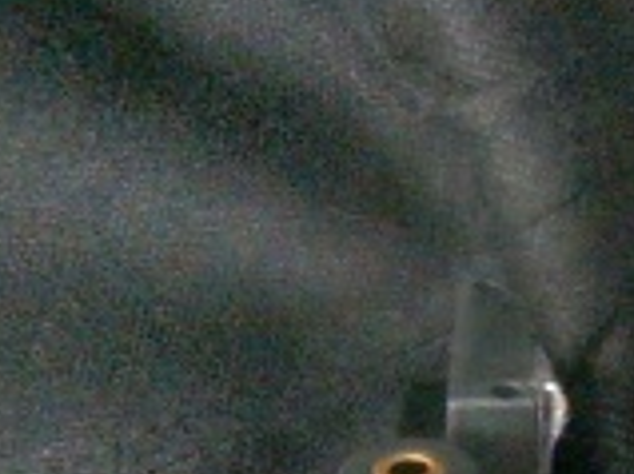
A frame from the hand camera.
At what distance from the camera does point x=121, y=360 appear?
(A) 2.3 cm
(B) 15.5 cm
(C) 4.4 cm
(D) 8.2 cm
(B)
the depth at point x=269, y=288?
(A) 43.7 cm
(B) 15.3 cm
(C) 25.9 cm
(B)
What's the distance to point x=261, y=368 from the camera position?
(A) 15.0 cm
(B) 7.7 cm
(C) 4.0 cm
(A)
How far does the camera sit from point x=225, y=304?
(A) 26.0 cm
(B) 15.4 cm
(B)
